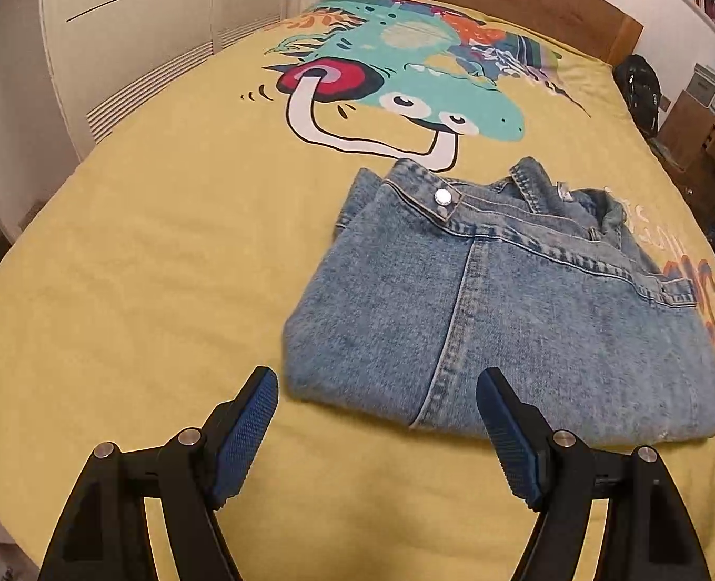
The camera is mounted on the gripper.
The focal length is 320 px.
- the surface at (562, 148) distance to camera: 462 mm
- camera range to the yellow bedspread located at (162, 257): 247 mm
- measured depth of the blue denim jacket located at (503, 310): 220 mm
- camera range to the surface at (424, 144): 378 mm
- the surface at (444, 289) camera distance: 233 mm
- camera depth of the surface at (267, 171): 318 mm
